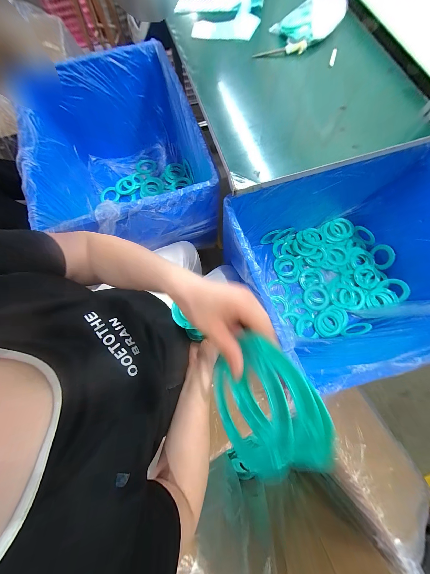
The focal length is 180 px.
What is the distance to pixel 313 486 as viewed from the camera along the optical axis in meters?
0.587

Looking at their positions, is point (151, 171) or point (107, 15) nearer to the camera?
point (151, 171)

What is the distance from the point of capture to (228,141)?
1.554 ft

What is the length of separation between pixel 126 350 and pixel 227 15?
3.423ft

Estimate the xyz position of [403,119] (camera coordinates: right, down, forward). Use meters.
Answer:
(0.663, -0.590, 0.643)

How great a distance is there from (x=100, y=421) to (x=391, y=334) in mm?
789

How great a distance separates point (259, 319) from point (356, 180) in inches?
28.04

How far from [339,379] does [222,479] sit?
46.5 centimetres

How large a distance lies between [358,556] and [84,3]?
2722 mm

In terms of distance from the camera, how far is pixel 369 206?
0.782 meters

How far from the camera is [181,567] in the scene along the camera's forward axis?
0.351 meters

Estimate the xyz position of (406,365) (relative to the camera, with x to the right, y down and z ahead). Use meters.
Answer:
(0.411, 0.168, 0.393)

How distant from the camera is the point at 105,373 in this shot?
0.202 meters

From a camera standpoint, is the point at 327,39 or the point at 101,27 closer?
the point at 327,39

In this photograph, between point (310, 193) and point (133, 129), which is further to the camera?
point (133, 129)

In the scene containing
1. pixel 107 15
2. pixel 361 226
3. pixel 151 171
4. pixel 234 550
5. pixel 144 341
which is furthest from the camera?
pixel 107 15

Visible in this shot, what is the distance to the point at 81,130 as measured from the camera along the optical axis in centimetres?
87.6

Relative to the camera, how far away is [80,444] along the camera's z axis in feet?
0.496

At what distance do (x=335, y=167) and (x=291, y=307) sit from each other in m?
0.510

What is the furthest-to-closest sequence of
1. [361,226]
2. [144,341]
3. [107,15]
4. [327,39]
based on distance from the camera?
[107,15], [361,226], [327,39], [144,341]

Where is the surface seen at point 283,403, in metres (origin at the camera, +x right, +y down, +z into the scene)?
(0.055, 0.093, 0.146)

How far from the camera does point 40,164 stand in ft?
1.953

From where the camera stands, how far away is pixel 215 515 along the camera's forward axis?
1.468ft
